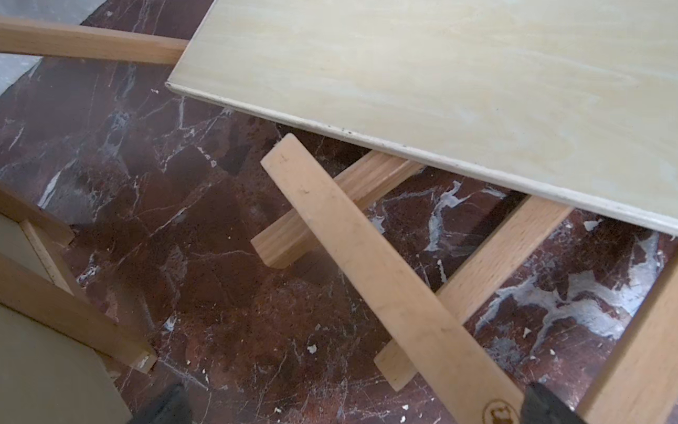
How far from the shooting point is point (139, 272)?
11.95 inches

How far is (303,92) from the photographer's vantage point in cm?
19.0

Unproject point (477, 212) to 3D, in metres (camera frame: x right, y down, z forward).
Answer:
(0.080, 0.000, 0.201)

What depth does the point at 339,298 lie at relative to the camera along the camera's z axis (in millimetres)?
226

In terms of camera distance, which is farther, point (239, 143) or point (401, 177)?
point (239, 143)

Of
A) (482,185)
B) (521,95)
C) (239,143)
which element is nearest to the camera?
(521,95)

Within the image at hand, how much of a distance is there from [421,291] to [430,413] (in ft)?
0.32

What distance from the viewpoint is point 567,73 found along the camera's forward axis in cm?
14.3

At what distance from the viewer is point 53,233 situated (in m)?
0.33

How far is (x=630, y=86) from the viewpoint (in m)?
0.13

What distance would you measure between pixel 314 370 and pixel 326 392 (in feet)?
0.05

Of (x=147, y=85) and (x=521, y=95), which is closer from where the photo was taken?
(x=521, y=95)

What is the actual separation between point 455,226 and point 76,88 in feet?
1.40

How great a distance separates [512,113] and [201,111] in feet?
0.84

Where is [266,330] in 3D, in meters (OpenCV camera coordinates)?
(-0.048, 0.074, 0.243)

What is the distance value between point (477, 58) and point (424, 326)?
0.12m

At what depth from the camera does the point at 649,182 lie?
121 millimetres

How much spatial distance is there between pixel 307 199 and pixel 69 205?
0.32 meters

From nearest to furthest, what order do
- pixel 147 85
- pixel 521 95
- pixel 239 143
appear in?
pixel 521 95 → pixel 239 143 → pixel 147 85

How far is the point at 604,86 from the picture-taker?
0.447ft

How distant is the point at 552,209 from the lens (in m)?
0.15

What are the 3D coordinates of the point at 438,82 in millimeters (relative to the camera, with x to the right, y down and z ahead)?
(48, -58, 164)

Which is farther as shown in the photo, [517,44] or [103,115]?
[103,115]
